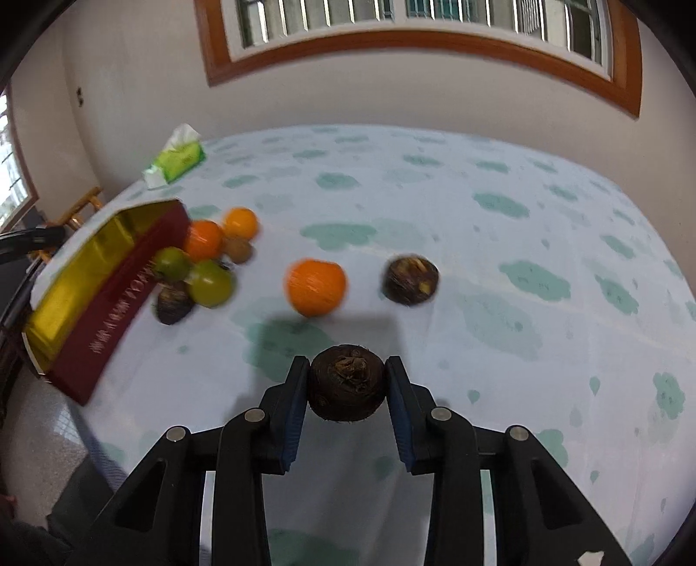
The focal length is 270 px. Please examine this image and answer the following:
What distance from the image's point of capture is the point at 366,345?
0.160m

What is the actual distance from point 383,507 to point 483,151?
521 millimetres

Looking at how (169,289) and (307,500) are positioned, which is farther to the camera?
(169,289)

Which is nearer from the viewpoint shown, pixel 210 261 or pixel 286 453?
pixel 286 453

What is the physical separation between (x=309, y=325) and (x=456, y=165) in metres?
0.330

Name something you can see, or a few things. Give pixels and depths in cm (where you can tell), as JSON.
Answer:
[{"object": "dark brown round fruit", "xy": [347, 383], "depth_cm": 10.6}, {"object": "box", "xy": [109, 314]}, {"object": "flowered cloth", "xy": [522, 244], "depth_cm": 21.1}]

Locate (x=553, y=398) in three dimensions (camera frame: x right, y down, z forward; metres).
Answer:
(0.125, 0.062, 0.118)

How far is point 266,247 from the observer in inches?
9.27

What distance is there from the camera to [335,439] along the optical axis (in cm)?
12.3

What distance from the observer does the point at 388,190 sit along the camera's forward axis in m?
0.291

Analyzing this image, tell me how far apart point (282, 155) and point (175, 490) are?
49.5 centimetres

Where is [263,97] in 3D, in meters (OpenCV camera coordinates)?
(-0.302, -0.716, 0.733)

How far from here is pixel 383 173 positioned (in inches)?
12.87

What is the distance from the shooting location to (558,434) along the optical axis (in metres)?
0.103

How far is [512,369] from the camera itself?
0.136 metres

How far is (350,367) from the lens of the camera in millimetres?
110

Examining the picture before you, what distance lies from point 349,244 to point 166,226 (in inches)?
7.34

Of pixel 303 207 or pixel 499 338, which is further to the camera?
pixel 303 207
